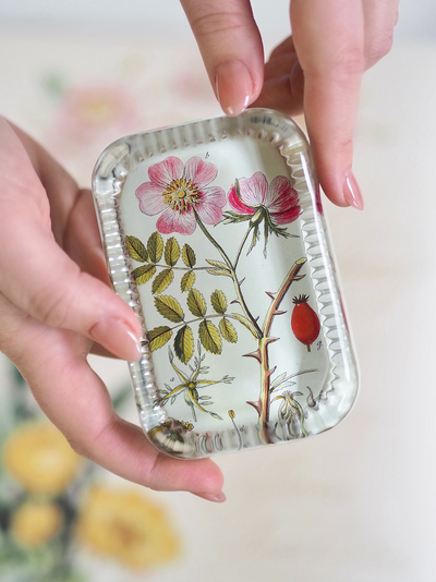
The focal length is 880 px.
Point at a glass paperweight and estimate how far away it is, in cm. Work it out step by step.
Position in the image: (227, 282)
Edge pixels: (194, 122), (263, 443)
Size in pixels = √((263 − 194)² + (443 − 122)²) = 328 px
True size ≈ 9.6 cm
Depth = focal length × true size ÷ size in pixels = 880 × 9.6 ÷ 328 = 25.8 cm
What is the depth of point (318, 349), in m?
0.256
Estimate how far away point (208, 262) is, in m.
0.260
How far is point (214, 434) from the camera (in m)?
0.259
